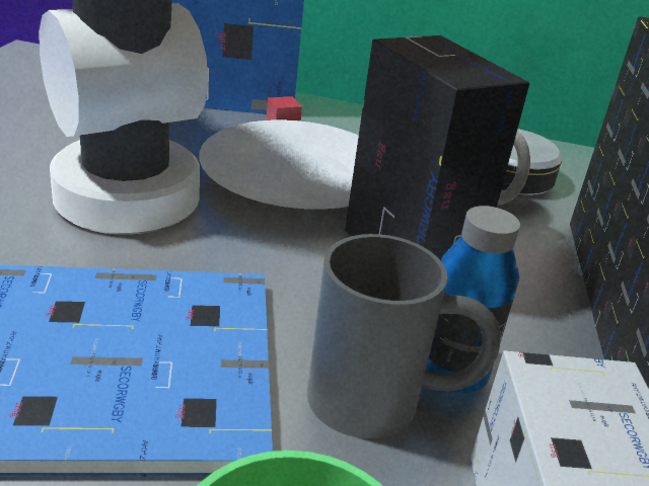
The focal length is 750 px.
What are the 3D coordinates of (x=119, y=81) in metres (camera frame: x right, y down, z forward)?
(-0.139, -0.110, 0.506)

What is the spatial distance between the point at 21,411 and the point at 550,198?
1.616 ft

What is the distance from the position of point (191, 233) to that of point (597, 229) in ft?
1.01

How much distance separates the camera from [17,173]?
2.044 feet

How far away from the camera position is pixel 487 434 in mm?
383

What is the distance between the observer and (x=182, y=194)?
0.57 m

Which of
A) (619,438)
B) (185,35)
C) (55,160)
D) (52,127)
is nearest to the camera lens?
(619,438)

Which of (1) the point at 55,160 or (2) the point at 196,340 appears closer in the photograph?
(2) the point at 196,340

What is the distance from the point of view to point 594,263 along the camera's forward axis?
55.6 centimetres

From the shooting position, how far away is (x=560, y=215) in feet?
2.19

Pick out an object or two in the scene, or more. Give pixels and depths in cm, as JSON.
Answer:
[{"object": "bottle", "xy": [479, 279], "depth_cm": 41.4}, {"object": "cube", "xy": [283, 108], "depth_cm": 73.8}, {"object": "plate", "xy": [283, 163], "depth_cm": 68.4}, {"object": "mug", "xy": [384, 335], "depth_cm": 37.6}]

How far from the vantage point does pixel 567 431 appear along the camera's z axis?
12.83 inches

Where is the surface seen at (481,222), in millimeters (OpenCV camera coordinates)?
(86, -11, 412)

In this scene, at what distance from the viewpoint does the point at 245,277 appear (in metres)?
0.51

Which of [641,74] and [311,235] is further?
[311,235]

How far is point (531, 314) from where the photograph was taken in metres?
0.53

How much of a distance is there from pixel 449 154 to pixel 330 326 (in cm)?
15.2

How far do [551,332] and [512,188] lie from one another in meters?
0.14
